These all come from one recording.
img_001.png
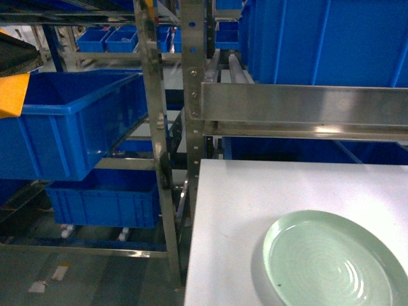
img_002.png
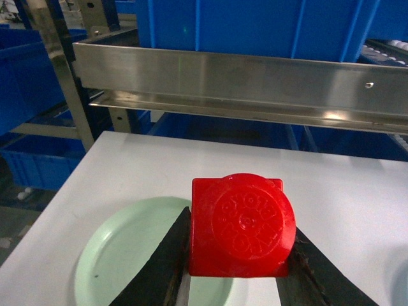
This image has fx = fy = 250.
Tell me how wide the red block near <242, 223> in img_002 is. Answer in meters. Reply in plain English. Roughly 0.031m.
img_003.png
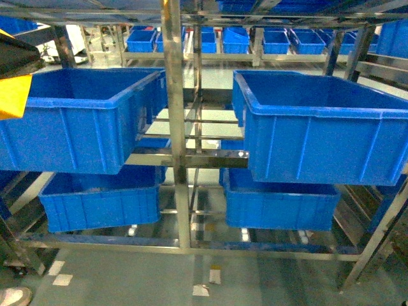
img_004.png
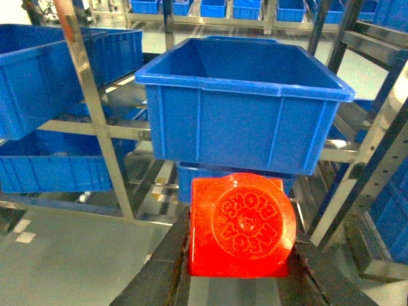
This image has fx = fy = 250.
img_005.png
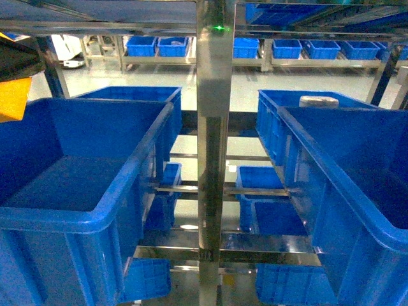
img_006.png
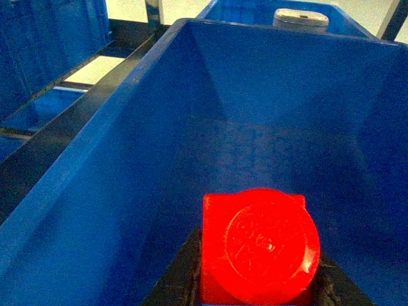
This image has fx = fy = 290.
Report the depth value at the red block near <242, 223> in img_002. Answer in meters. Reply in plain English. About 0.074m.
